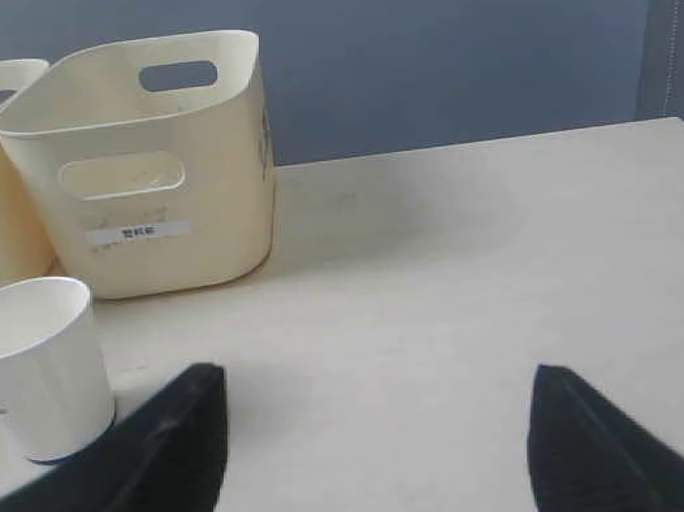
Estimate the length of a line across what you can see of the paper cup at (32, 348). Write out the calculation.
True size ≈ 10.2 cm
Opposite edges: (18, 284), (57, 460)
Apparent size = √((57 - 18)² + (460 - 284)²) = 180 px
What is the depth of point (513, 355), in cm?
40.1
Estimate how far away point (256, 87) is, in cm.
51.2
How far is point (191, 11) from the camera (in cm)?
90.2
